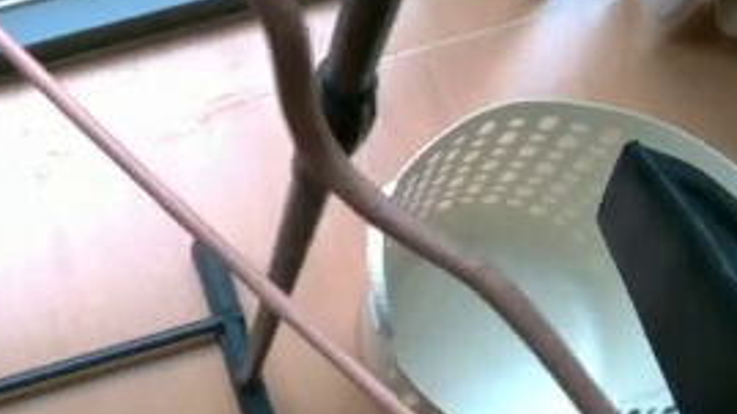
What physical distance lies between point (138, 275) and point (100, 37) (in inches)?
13.71

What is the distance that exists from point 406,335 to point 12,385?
1.625 ft

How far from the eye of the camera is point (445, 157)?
96.0cm

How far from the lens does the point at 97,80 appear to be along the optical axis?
1.218 m

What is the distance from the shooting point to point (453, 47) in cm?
131.8

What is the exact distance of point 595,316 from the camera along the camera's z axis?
1150 millimetres

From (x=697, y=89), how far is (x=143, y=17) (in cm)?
78.6

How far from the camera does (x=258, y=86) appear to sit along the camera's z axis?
1.255 m

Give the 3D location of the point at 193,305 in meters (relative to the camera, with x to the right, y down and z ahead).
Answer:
(-0.227, 0.127, 1.124)

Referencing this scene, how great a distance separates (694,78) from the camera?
1359mm

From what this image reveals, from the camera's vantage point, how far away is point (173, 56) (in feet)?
4.096

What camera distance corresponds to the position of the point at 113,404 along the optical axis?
3.497 feet

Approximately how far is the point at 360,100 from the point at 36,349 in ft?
2.878

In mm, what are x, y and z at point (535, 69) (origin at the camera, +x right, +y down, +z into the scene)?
(228, -194, 1324)

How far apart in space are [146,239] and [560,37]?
0.664m

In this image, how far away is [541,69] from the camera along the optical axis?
1.325 metres

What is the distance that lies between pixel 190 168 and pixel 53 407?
362mm

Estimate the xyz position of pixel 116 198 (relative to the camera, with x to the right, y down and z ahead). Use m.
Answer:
(-0.339, -0.011, 1.160)
